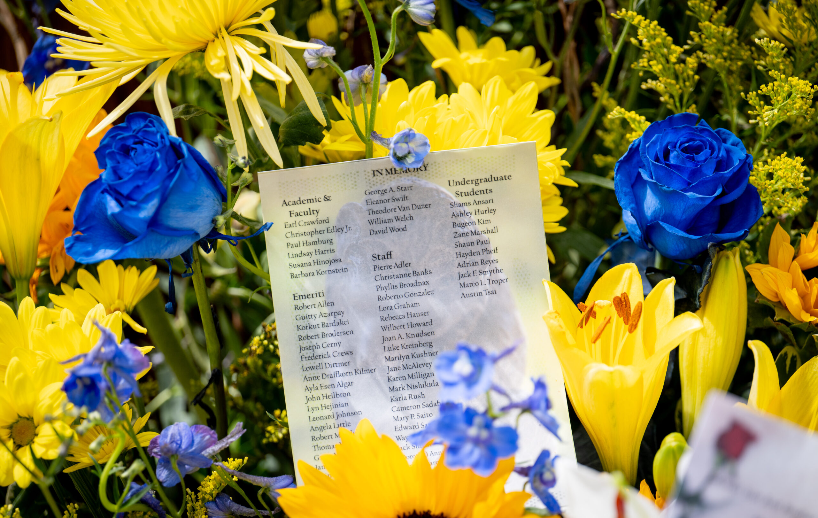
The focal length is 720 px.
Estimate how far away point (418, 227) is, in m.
0.341
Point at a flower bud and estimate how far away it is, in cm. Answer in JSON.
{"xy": [715, 336], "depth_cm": 32.6}
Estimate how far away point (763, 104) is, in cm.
34.7
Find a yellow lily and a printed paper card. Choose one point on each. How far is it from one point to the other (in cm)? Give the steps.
Yellow lily: pixel (617, 358), depth: about 32.4 cm
Printed paper card: pixel (406, 289), depth: about 34.2 cm
Offset in the image plane: about 10.0 cm
Depth offset = 34.2 - 32.4 = 1.8 cm
Straight-line distance = sqrt(offset in the image plane^2 + depth offset^2) = sqrt(10.0^2 + 1.8^2) = 10.2 cm
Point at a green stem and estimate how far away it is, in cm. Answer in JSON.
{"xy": [211, 343], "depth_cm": 34.3}
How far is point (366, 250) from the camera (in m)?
0.340
